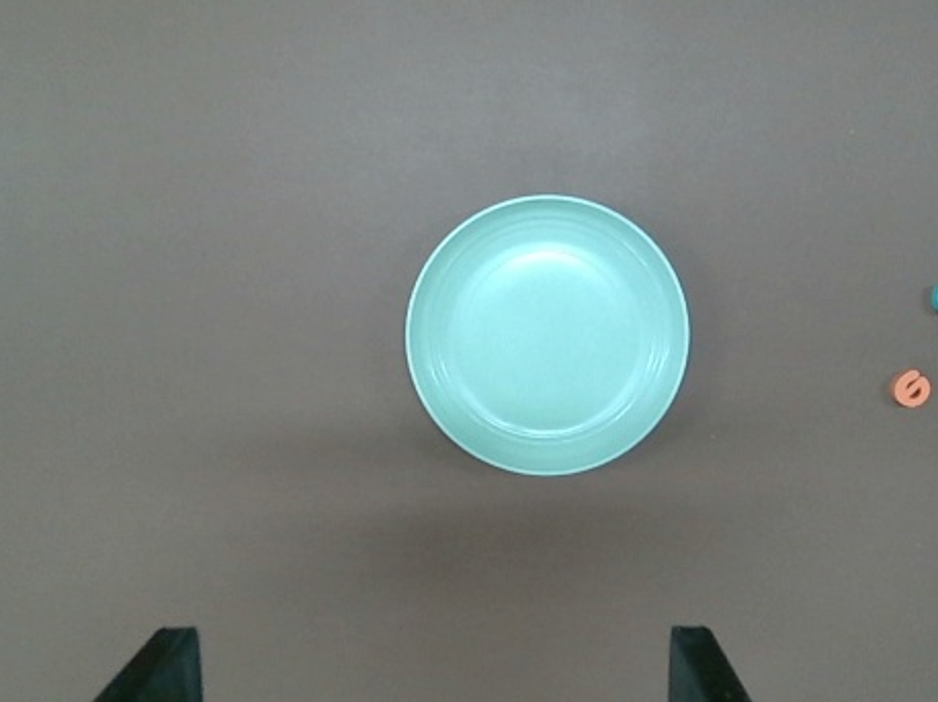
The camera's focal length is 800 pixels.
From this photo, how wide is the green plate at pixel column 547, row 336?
Something like 19.7 cm.
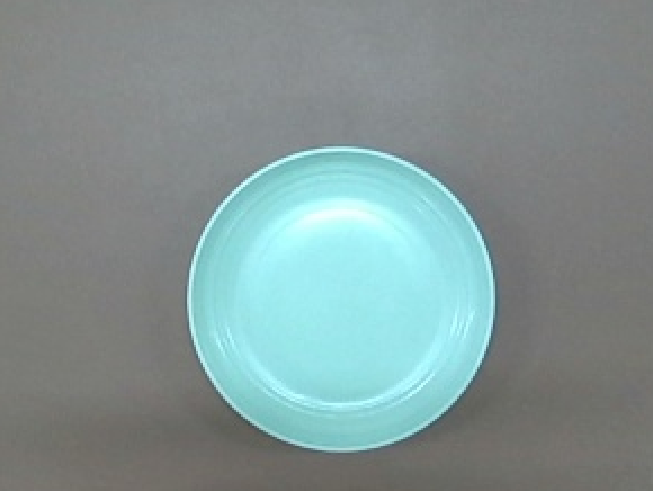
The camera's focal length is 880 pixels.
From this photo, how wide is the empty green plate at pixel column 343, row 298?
Something like 19.8 cm.
